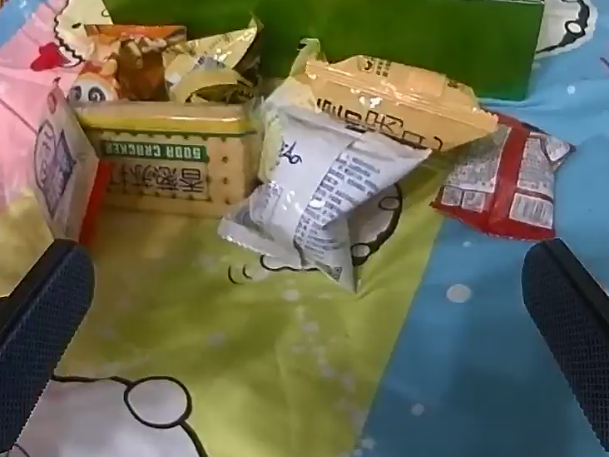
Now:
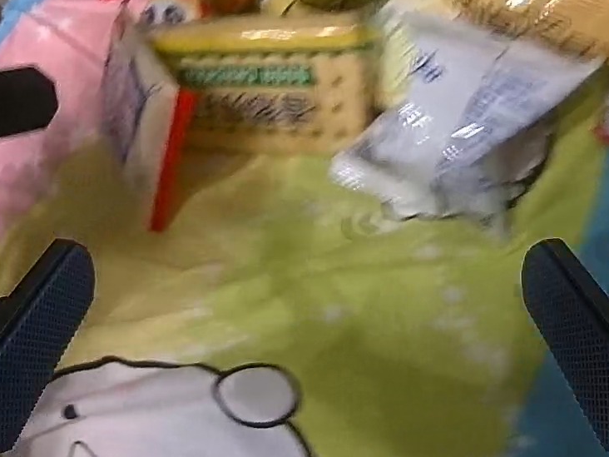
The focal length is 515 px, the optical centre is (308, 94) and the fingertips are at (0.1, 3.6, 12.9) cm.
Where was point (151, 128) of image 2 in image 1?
[75, 189]
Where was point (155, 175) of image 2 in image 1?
[78, 227]
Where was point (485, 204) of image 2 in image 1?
[333, 260]
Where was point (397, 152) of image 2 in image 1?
[266, 218]
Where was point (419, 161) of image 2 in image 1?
[283, 225]
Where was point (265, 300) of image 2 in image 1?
[165, 328]
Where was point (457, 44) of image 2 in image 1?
[318, 134]
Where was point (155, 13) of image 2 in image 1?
[81, 92]
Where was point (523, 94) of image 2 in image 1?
[362, 177]
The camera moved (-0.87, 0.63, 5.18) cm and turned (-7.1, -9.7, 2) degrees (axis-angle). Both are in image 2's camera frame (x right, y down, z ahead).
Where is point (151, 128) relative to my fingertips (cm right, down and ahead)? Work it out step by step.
In image 1: (75, 189)
Lens distortion: too large to triangulate
Depth: about 18.9 cm
Right of the camera: about -6.0 cm
Down from the camera: about 1.3 cm
From the fingertips = (right, down, depth) - fingertips = (-6.0, 1.3, 18.9) - (0.1, 3.6, 12.9) = (-6.1, -2.3, 6.0) cm
If I closed now, would that point be between the fingertips? no
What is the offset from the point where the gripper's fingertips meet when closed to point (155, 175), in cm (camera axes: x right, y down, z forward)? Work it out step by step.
In image 1: (78, 227)
Lens distortion: too large to triangulate
Depth: about 19.3 cm
Right of the camera: about -6.0 cm
Down from the camera: about 3.1 cm
From the fingertips = (right, down, depth) - fingertips = (-6.0, 3.1, 19.3) - (0.1, 3.6, 12.9) = (-6.1, -0.5, 6.4) cm
If I closed now, would that point be between the fingertips? no
